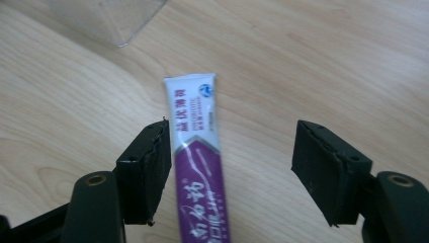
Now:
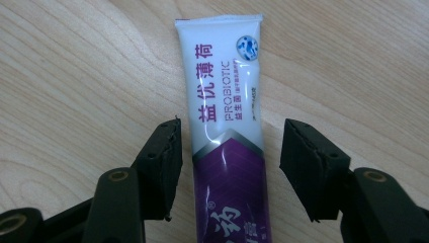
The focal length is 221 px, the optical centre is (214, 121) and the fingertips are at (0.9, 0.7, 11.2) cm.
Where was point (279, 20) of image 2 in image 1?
[227, 75]
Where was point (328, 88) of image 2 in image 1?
[260, 113]
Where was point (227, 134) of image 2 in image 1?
[194, 138]
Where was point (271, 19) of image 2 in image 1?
[222, 75]
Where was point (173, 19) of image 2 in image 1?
[162, 77]
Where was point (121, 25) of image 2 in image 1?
[131, 82]
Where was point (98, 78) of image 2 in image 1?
[115, 113]
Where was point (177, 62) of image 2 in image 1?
[164, 101]
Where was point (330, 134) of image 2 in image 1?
[265, 141]
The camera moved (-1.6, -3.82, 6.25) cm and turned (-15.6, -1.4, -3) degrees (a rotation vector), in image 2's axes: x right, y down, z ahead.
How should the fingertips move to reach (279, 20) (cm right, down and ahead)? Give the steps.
Same point in image 1: (227, 75)
Lens distortion: small
With the camera's turn undone = (227, 75) rotated by (15.6, 1.4, 3) degrees = (238, 8)
Shift in x = 238 - 279 = -41 px
Pixels from centre = 238 - 214 = 24 px
Depth = (focal length * move right - pixels from centre * move ahead) / shift = (221 * (-1.6) - 24 * 6.25) / (-41) = (-353.6 - 150) / (-41) = -503.6 / (-41) = 12.3 cm
Right of the camera = (x - centre x) * depth / focal length = (279 - 214) * 12.3 / 221 = 3.6 cm
Down from the camera = (y - centre y) * depth / focal length = (20 - 121) * 12.3 / 221 = -5.6 cm
From the fingertips = (right, down, depth) - fingertips = (3.6, -5.6, 12.3) - (0.9, 0.7, 11.2) = (2.7, -6.3, 1.1) cm
If I closed now, would that point be between the fingertips? no
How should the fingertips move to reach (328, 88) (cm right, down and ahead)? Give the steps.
Same point in image 1: (260, 113)
Lens distortion: small
With the camera's turn undone = (260, 113) rotated by (15.6, 1.4, 3) degrees = (270, 53)
Shift in x = 270 - 328 = -58 px
Pixels from centre = 270 - 214 = 56 px
Depth = (focal length * move right - pixels from centre * move ahead) / shift = (221 * (-1.6) - 56 * 6.25) / (-58) = (-353.6 - 350) / (-58) = -703.6 / (-58) = 12.1 cm
Right of the camera = (x - centre x) * depth / focal length = (328 - 214) * 12.1 / 221 = 6.2 cm
Down from the camera = (y - centre y) * depth / focal length = (88 - 121) * 12.1 / 221 = -1.8 cm
From the fingertips = (right, down, depth) - fingertips = (6.2, -1.8, 12.1) - (0.9, 0.7, 11.2) = (5.3, -2.5, 0.9) cm
If I closed now, would that point be between the fingertips? no
